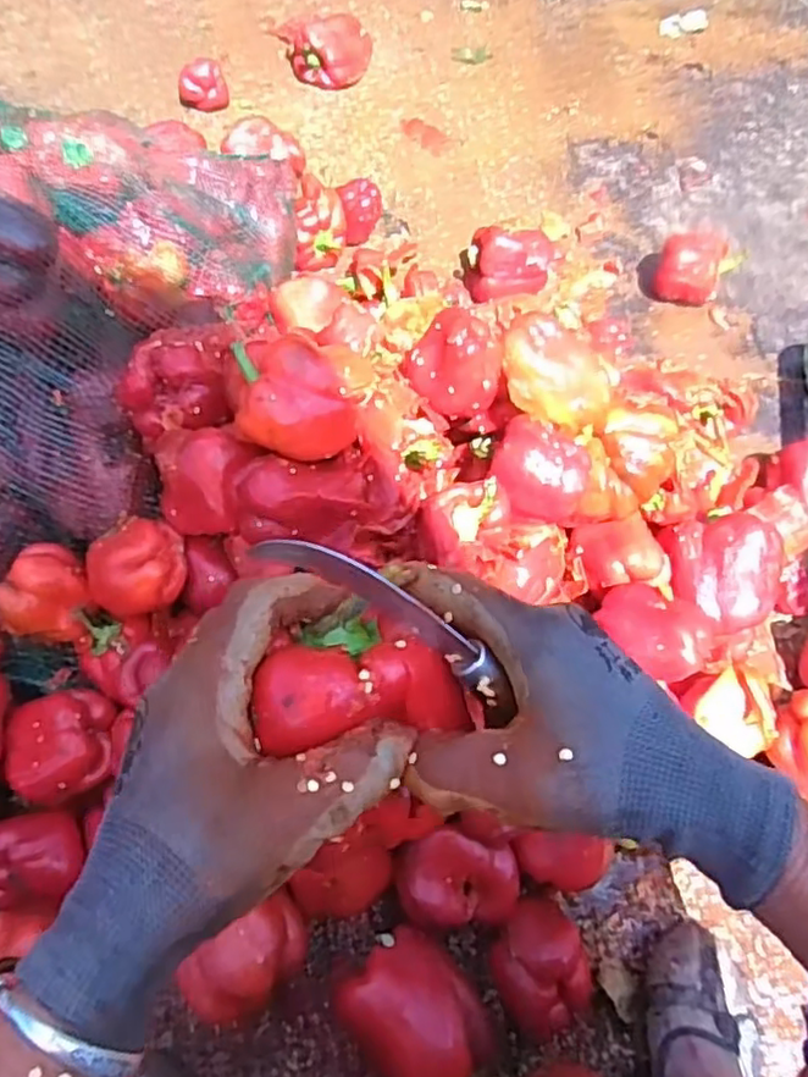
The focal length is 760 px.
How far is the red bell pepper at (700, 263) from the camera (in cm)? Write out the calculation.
Edges: (655, 263), (739, 263)
Real size ≈ 11.3 cm
Size in pixels = 739 − 655 = 84 px
Depth = focal length × real size / size in pixels = 760 × 11.3 / 84 = 102.2 cm
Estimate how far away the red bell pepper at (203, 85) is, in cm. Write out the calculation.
Edges: (203, 58), (203, 112)
Real size ≈ 8.7 cm
Size in pixels = 112 − 58 = 54 px
Depth = focal length × real size / size in pixels = 760 × 8.7 / 54 = 122.4 cm
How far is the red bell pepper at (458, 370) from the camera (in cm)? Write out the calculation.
Edges: (489, 326), (429, 406)
Real size ≈ 8.3 cm
Size in pixels = √((489 − 429)² + (406 − 326)²) = 100 px
Depth = focal length × real size / size in pixels = 760 × 8.3 / 100 = 63.1 cm
